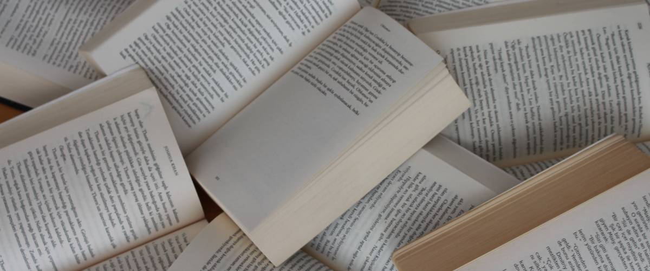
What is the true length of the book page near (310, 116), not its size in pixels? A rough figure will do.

0.19 m.

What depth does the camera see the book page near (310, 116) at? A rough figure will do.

0.67 m.

